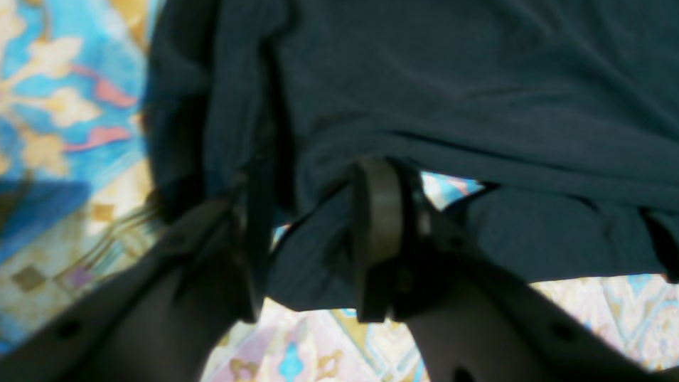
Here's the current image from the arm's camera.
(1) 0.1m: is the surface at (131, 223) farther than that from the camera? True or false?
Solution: true
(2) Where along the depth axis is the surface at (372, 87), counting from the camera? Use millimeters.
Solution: Looks like 194mm.
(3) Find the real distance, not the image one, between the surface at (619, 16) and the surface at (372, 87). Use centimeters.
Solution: It's about 20.6cm.
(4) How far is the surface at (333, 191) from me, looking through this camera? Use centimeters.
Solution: Roughly 18.7cm.
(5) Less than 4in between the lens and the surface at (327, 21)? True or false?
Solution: false
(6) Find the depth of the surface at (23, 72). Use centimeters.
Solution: The camera is 12.8cm from the surface at (23, 72).
